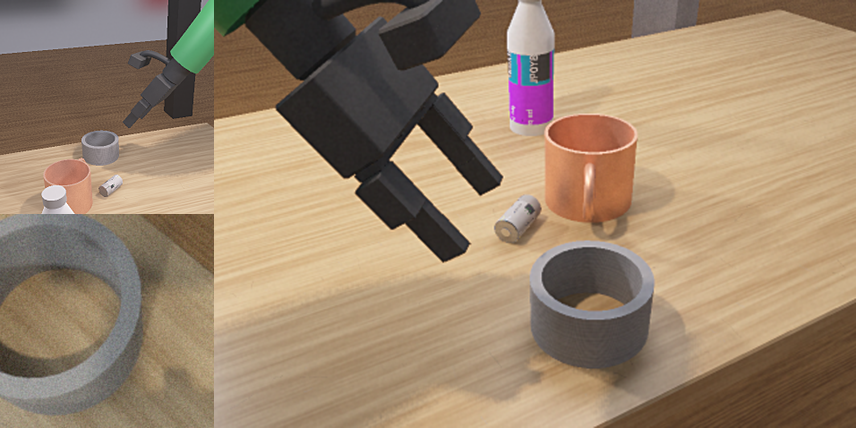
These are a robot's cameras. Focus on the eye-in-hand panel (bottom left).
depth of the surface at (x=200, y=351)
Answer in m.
0.238 m

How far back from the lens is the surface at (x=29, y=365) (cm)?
24.5 cm

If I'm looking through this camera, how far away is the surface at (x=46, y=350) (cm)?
24.7 cm

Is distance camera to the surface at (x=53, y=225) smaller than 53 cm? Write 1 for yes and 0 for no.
1

